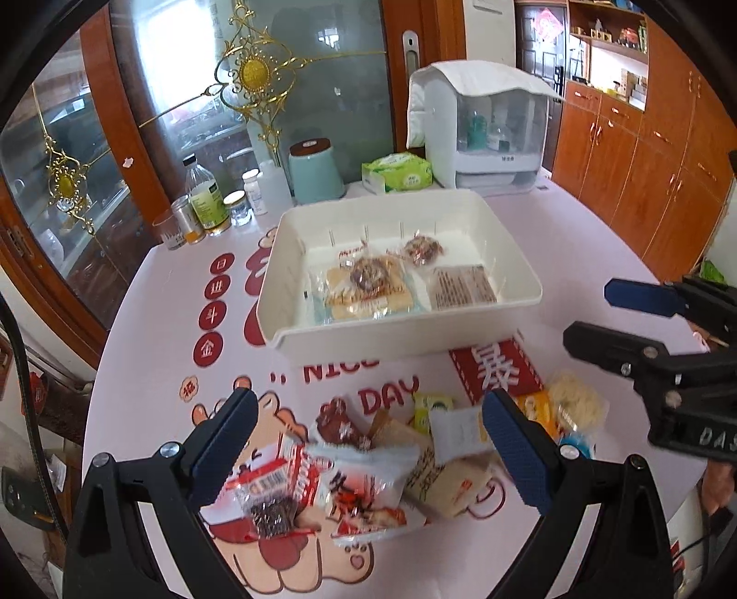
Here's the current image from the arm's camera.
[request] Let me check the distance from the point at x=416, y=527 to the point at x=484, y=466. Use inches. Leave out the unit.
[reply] 3.6
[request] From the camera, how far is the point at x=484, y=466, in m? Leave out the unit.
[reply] 0.234
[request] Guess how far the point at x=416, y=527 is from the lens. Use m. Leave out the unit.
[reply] 0.192
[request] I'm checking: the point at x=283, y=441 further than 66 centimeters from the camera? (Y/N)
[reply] N
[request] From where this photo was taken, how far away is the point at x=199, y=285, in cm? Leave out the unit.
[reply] 47.0
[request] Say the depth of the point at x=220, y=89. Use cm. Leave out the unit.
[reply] 40.7
